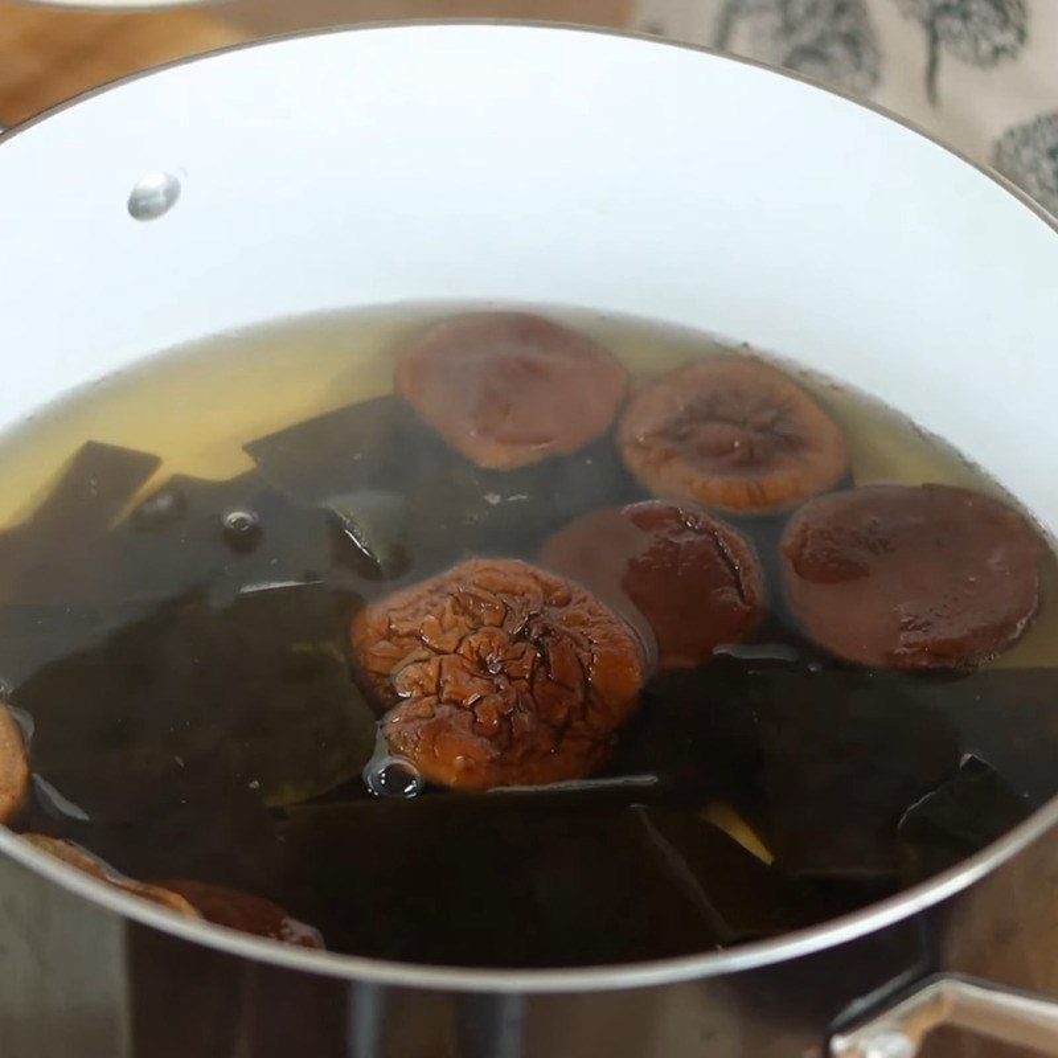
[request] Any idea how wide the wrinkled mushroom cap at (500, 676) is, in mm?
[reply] The wrinkled mushroom cap at (500, 676): about 50 mm.
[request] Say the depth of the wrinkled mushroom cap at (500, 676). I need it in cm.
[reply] About 37.8 cm from the camera.
